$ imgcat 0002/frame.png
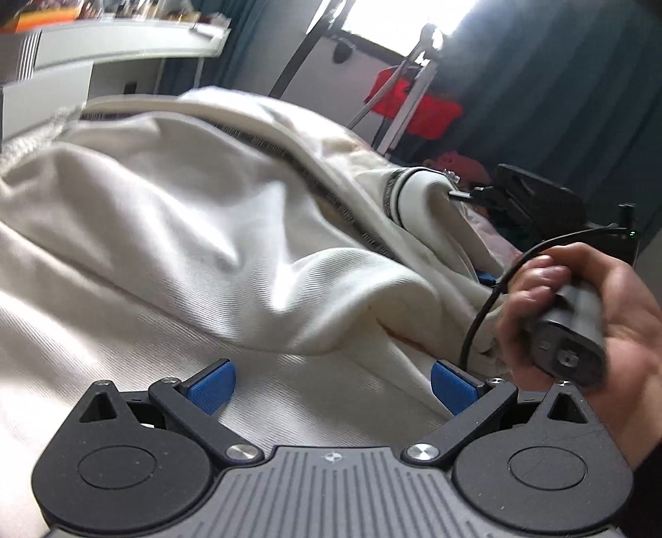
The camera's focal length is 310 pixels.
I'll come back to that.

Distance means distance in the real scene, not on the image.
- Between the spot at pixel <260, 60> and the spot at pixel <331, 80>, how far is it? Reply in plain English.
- Close to 46 cm.
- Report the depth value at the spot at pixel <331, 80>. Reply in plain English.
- Depth: 144 cm.
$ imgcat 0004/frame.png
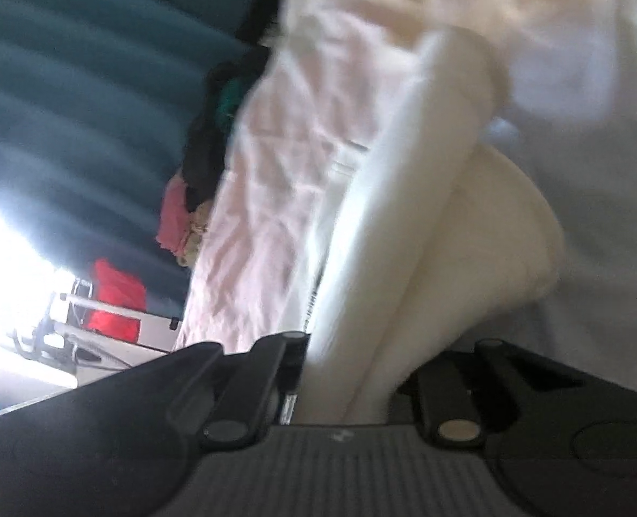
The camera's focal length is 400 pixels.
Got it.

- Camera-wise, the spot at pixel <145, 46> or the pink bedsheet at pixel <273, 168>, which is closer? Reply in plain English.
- It looks like the pink bedsheet at pixel <273, 168> is nearer.
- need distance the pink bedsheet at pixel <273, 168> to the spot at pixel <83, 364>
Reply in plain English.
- About 181 cm.
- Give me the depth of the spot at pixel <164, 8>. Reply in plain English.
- It's about 126 cm away.
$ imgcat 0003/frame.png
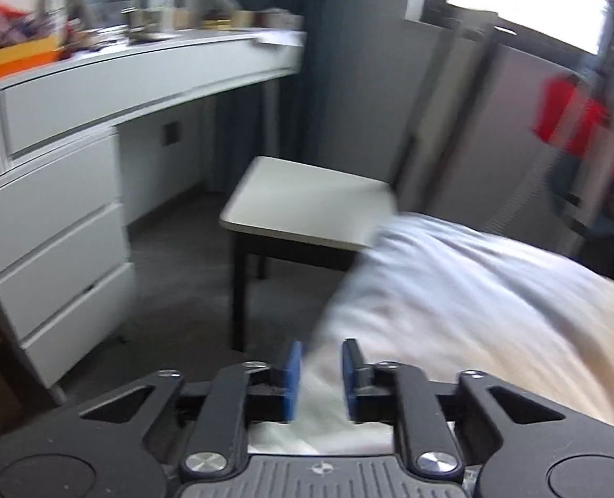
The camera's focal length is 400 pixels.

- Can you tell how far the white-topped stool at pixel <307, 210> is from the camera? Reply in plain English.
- The depth is 96 cm.
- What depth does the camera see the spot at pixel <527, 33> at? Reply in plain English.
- The spot at pixel <527, 33> sits about 118 cm away.
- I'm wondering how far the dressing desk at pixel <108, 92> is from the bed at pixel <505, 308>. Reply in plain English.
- It comes to 85 cm.
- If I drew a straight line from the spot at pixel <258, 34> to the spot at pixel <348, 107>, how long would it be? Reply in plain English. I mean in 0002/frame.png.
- Roughly 74 cm.
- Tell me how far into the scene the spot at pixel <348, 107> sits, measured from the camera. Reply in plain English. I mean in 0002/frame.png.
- It's about 150 cm away.
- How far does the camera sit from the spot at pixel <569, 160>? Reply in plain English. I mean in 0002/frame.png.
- 122 cm.
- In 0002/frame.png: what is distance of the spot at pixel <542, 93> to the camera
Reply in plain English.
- It's roughly 108 cm from the lens.
